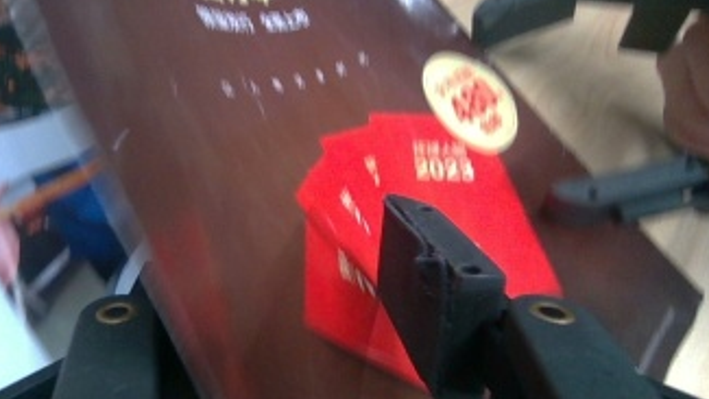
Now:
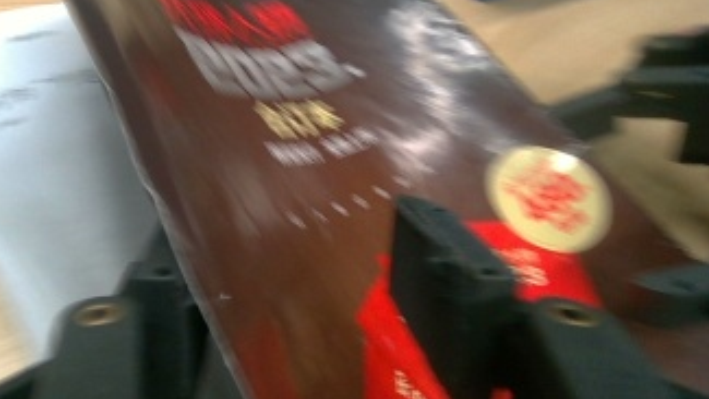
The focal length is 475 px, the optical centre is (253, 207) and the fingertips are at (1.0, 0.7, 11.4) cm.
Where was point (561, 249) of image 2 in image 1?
[484, 149]
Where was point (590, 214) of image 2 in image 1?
[501, 118]
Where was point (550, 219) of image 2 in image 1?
[473, 120]
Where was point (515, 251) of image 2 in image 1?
[448, 148]
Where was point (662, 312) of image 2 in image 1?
[571, 216]
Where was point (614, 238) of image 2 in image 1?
[521, 141]
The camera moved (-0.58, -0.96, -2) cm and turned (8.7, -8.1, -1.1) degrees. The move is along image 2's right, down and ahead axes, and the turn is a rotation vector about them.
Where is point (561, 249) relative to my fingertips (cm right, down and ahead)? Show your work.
Match in image 1: (484, 149)
Lens distortion: small
Corrected for the turn = (484, 149) rotated by (-8.7, 8.1, 1.1) degrees = (572, 225)
Shift in y = 225 - 249 = -24 px
Pixels from centre = 225 - 207 = 18 px
Depth = (focal length * move down - pixels from centre * move ahead) / shift = (475 * (-0.96) - 18 * (-2)) / (-24) = (-456 - (-36)) / (-24) = -420 / (-24) = 17.5 cm
Right of the camera ~ 11.5 cm
Down from the camera ~ 1.6 cm
Offset = (right, down, depth) - fingertips = (11.5, 1.6, 17.5) - (1.0, 0.7, 11.4) = (10.5, 0.9, 6.1) cm
Between the fingers? no
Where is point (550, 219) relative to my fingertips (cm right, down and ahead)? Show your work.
Match in image 1: (473, 120)
Lens distortion: small
Corrected for the turn = (473, 120) rotated by (-8.7, 8.1, 1.1) degrees = (558, 194)
Shift in y = 194 - 219 = -25 px
Pixels from centre = 194 - 207 = -13 px
Depth = (focal length * move down - pixels from centre * move ahead) / shift = (475 * (-0.96) - (-13) * (-2)) / (-25) = (-456 - 26) / (-25) = -482 / (-25) = 19.3 cm
Right of the camera = (x - centre x) * depth / focal length = (550 - 253) * 19.3 / 475 = 12.1 cm
Down from the camera = (y - centre y) * depth / focal length = (219 - 207) * 19.3 / 475 = 0.5 cm
Offset = (right, down, depth) - fingertips = (12.1, 0.5, 19.3) - (1.0, 0.7, 11.4) = (11.1, -0.2, 7.9) cm
Between the fingers? no
